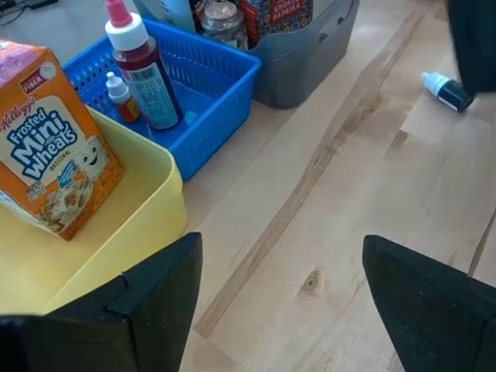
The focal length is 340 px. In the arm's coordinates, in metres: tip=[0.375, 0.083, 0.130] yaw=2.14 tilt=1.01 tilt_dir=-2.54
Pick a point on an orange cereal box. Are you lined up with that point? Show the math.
Orange cereal box: pixel (9, 130)
Spot straight below the gripper: (280, 340)
Offset right in the picture ≈ -0.146 m
Offset up in the picture ≈ 0.085 m
Picture right, in the arm's axes = (cos(yaw), sin(yaw)) = (cos(2.14), sin(2.14)) = (-0.539, 0.842)
Picture up, in the arm's axes = (-sin(yaw), cos(yaw)) = (-0.842, -0.539)
Move = offset right × picture right + offset up × picture up = -0.146 × (-0.539, 0.842) + 0.085 × (-0.842, -0.539) = (0.007, -0.169) m
Goal = tip + move = (0.375, 0.083) + (0.007, -0.169) = (0.382, -0.086) m
Distance to move = √(0.007² + (-0.169)²) = 0.169 m
Lined up (within 0.02 m)? 0.169 ≥ 0.02, so no
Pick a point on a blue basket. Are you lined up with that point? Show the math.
Blue basket: pixel (212, 70)
Spot straight below the gripper: (280, 340)
Offset right in the picture ≈ -0.051 m
Offset up in the picture ≈ 0.214 m
Picture right, in the arm's axes = (cos(yaw), sin(yaw)) = (cos(2.14), sin(2.14)) = (-0.539, 0.842)
Picture up, in the arm's axes = (-sin(yaw), cos(yaw)) = (-0.842, -0.539)
Move = offset right × picture right + offset up × picture up = -0.051 × (-0.539, 0.842) + 0.214 × (-0.842, -0.539) = (-0.153, -0.158) m
Goal = tip + move = (0.375, 0.083) + (-0.153, -0.158) = (0.222, -0.075) m
Distance to move = √((-0.153)² + (-0.158)²) = 0.220 m
Lined up (within 0.02 m)? 0.220 ≥ 0.02, so no
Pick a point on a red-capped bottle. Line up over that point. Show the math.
Red-capped bottle: pixel (136, 56)
Spot straight below the gripper: (280, 340)
Offset right in the picture ≈ -0.098 m
Offset up in the picture ≈ 0.177 m
Picture right, in the arm's axes = (cos(yaw), sin(yaw)) = (cos(2.14), sin(2.14)) = (-0.539, 0.842)
Picture up, in the arm's axes = (-sin(yaw), cos(yaw)) = (-0.842, -0.539)
Move = offset right × picture right + offset up × picture up = -0.098 × (-0.539, 0.842) + 0.177 × (-0.842, -0.539) = (-0.096, -0.178) m
Goal = tip + move = (0.375, 0.083) + (-0.096, -0.178) = (0.279, -0.095) m
Distance to move = √((-0.096)² + (-0.178)²) = 0.202 m
Lined up already (within 0.02 m)? 0.202 ≥ 0.02, so no
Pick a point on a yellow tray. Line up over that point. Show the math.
Yellow tray: pixel (21, 270)
Spot straight below the gripper: (280, 340)
Offset right in the picture ≈ -0.190 m
Offset up in the picture ≈ 0.052 m
Picture right, in the arm's axes = (cos(yaw), sin(yaw)) = (cos(2.14), sin(2.14)) = (-0.539, 0.842)
Picture up, in the arm's axes = (-sin(yaw), cos(yaw)) = (-0.842, -0.539)
Move = offset right × picture right + offset up × picture up = -0.190 × (-0.539, 0.842) + 0.052 × (-0.842, -0.539) = (0.059, -0.188) m
Goal = tip + move = (0.375, 0.083) + (0.059, -0.188) = (0.434, -0.105) m
Distance to move = √(0.059² + (-0.188)²) = 0.197 m
Lined up already (within 0.02 m)? 0.197 ≥ 0.02, so no
